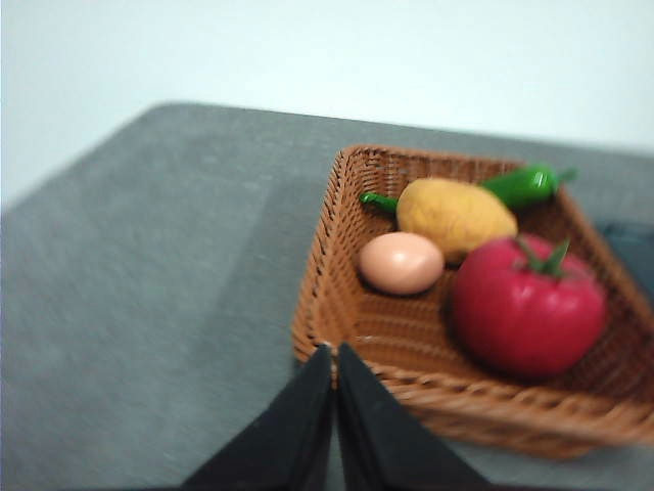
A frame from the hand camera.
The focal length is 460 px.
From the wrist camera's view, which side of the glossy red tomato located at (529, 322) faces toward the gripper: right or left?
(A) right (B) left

(B)

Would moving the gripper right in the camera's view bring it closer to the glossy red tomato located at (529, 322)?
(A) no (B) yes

(B)

